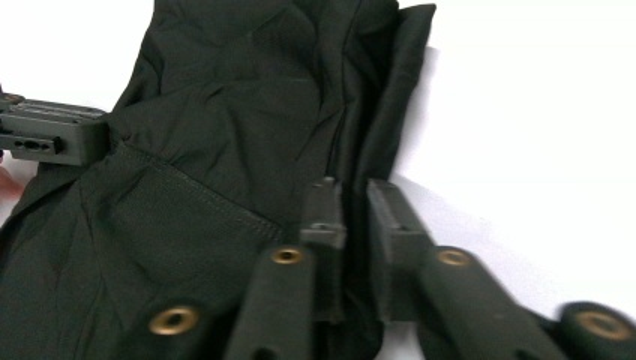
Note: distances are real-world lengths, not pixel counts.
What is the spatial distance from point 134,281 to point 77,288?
35 mm

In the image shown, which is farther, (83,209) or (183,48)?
(183,48)

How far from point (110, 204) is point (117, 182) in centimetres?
1.2

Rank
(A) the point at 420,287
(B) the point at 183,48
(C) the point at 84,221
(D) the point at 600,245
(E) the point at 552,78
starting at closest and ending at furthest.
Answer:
(A) the point at 420,287 < (D) the point at 600,245 < (E) the point at 552,78 < (C) the point at 84,221 < (B) the point at 183,48

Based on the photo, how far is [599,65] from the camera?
10.6 cm

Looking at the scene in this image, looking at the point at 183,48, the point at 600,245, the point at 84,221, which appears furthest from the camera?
the point at 183,48

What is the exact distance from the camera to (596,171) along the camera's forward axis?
0.310 feet

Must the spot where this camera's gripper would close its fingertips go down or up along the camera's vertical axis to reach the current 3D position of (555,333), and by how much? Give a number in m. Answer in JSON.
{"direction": "down", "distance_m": 0.018}

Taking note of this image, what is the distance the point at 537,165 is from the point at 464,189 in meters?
0.023

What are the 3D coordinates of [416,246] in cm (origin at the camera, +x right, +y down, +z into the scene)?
(2.2, 1.4, 7.0)

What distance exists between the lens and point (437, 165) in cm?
11.3

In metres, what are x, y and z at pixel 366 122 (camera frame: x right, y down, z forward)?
(0.017, -0.021, 0.114)

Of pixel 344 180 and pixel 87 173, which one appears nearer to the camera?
pixel 344 180

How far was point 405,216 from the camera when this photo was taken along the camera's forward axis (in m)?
0.077

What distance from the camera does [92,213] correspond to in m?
0.161

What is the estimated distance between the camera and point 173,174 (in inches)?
6.25

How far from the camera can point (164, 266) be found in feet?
0.420

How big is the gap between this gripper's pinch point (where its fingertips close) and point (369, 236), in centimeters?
2.6

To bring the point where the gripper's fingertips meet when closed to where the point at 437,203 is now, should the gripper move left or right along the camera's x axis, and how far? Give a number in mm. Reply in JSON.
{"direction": "right", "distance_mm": 31}

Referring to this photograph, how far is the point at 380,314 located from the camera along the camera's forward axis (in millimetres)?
77

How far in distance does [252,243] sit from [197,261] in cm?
2.4

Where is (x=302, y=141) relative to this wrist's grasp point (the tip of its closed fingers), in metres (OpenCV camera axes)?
(-0.015, -0.025, 0.028)

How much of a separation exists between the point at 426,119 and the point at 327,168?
0.135ft

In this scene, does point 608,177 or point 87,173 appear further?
point 87,173

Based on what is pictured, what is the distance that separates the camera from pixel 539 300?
88 mm

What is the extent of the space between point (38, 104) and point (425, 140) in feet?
0.662

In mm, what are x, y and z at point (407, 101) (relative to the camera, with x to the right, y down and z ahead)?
(30, -27, 109)
